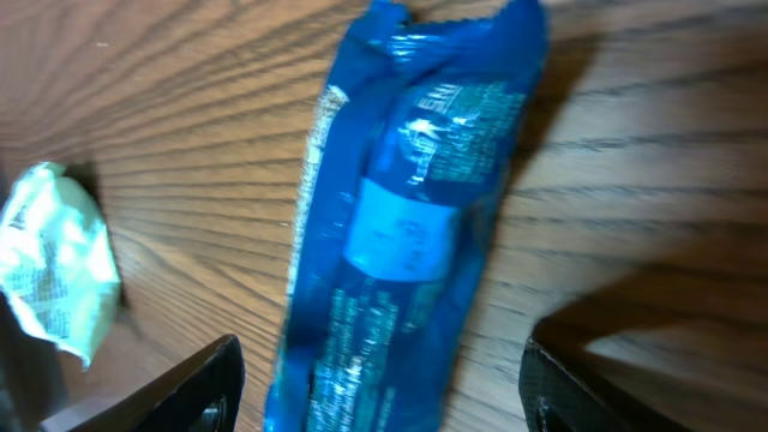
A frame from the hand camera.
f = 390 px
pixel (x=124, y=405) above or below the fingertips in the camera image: below
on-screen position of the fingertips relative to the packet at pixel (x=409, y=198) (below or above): below
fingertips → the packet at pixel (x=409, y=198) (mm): 47
